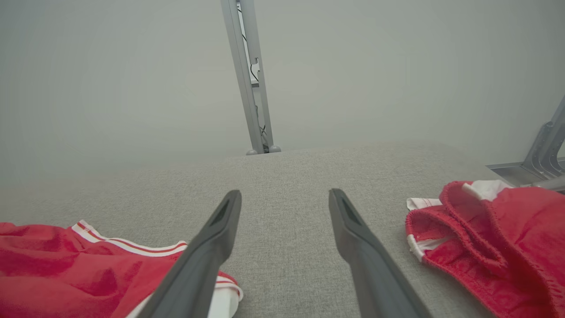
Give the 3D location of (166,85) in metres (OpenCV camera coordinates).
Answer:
(-0.326, -0.256, 0.610)

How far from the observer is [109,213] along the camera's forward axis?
0.969 ft

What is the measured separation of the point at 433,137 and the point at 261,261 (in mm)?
768

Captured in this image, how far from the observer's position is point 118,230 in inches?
10.39

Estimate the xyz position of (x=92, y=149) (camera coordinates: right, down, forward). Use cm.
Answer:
(-61.6, -9.0, 69.5)

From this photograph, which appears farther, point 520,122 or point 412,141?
point 520,122

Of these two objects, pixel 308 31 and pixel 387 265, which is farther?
pixel 308 31

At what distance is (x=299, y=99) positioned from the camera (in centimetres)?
65.4

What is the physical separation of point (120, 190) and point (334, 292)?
359 millimetres

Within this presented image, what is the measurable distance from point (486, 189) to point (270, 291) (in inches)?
8.56

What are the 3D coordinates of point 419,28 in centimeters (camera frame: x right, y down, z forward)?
(36.1, -38.7, 55.5)

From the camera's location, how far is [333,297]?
17.5 cm

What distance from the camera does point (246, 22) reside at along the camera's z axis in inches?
21.51

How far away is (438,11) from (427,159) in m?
0.464

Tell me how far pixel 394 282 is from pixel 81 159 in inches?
37.87

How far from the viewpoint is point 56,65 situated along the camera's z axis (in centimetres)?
56.1

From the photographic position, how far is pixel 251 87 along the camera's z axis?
631mm

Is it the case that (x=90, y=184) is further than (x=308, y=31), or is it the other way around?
(x=308, y=31)

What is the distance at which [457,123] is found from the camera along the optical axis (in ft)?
2.297

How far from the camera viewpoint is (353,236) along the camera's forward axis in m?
0.078

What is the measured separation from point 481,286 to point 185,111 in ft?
2.352

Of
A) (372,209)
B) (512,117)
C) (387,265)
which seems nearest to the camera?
(387,265)

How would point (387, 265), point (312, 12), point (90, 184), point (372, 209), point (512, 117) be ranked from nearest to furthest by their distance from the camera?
point (387, 265), point (372, 209), point (90, 184), point (312, 12), point (512, 117)
